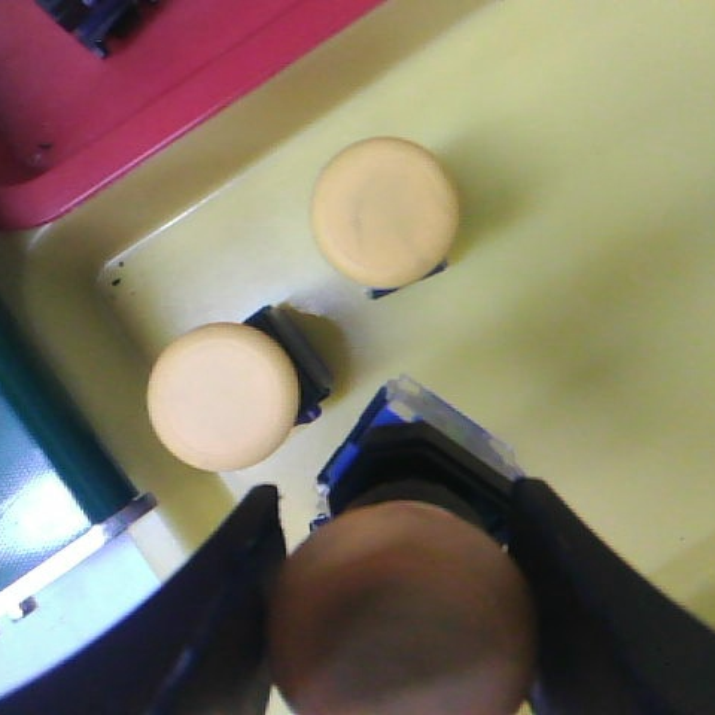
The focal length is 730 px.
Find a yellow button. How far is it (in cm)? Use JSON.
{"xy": [385, 216], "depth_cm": 18.6}
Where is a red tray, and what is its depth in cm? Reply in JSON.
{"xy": [33, 122], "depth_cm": 26.2}
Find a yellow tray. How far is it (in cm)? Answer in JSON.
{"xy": [648, 313], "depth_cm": 26.2}
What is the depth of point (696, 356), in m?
0.262
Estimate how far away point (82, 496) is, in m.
0.199
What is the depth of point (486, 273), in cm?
26.3
